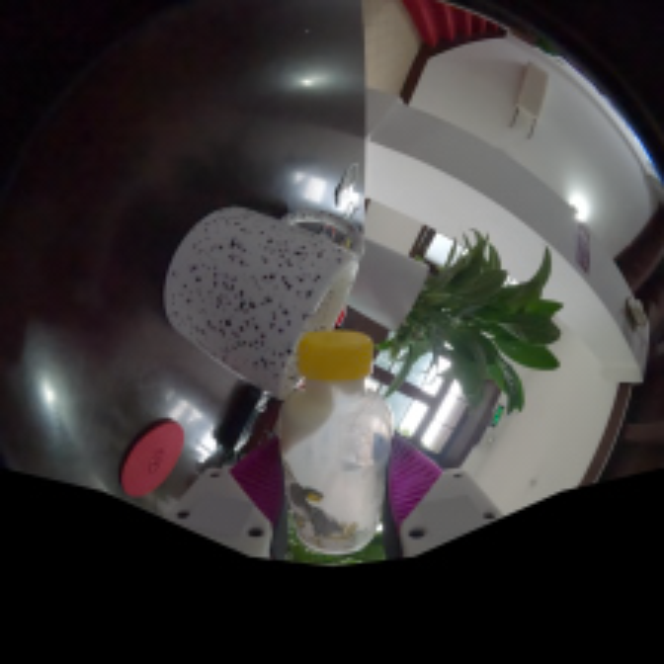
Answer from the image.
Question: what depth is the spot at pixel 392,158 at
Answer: roughly 95.4 centimetres

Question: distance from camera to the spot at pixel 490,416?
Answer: roughly 304.5 centimetres

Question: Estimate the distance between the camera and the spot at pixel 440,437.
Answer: roughly 349.6 centimetres

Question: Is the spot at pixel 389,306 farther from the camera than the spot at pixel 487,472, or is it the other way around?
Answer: the spot at pixel 487,472

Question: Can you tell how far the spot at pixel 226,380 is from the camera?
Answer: roughly 24.7 centimetres

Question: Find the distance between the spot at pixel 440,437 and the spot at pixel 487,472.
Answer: roughly 99.9 centimetres

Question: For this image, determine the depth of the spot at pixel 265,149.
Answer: roughly 12.3 centimetres

